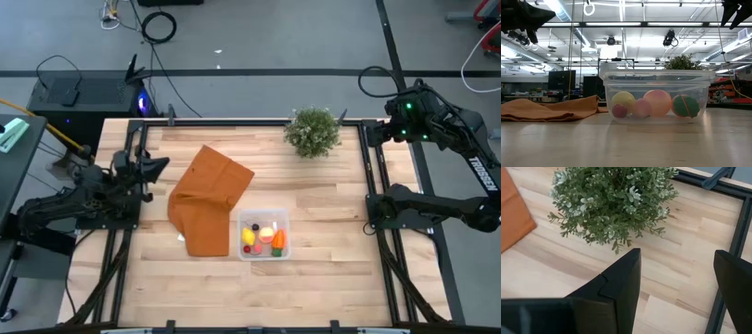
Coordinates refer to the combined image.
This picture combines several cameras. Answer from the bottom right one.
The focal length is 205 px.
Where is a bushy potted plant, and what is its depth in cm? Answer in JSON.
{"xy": [614, 187], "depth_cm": 26.9}
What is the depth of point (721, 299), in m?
0.361
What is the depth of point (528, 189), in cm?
50.1
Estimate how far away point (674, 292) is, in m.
0.391
